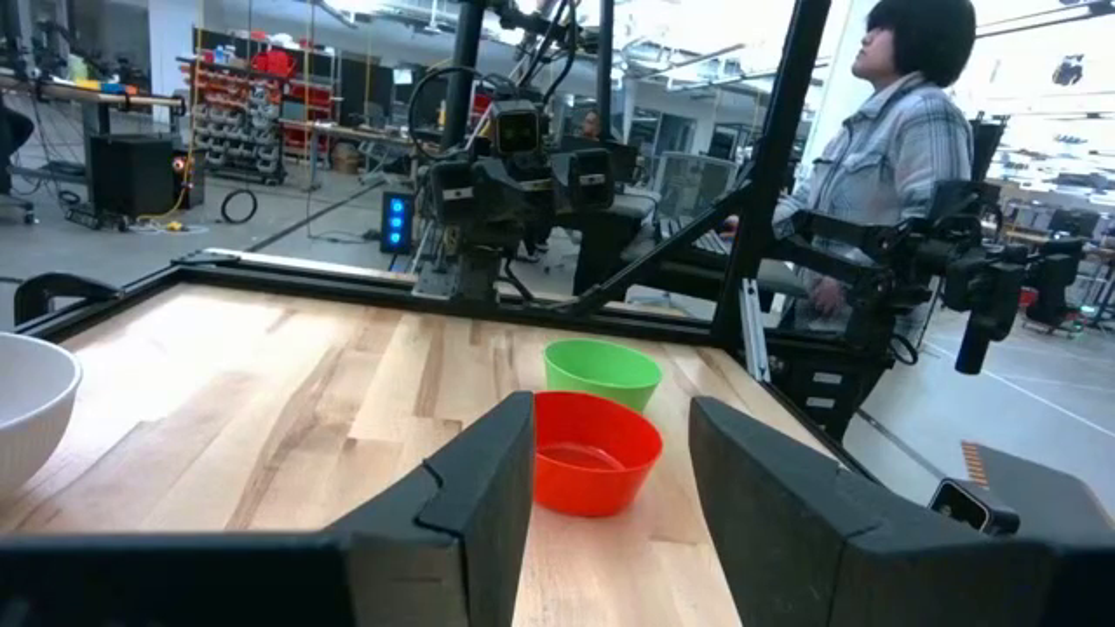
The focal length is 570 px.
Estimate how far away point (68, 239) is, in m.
2.559
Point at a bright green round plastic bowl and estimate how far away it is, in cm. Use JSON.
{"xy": [594, 366], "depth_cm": 52.9}
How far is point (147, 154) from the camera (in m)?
2.815
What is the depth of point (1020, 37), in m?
3.283
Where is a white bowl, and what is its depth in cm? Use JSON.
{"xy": [40, 368], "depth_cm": 31.6}
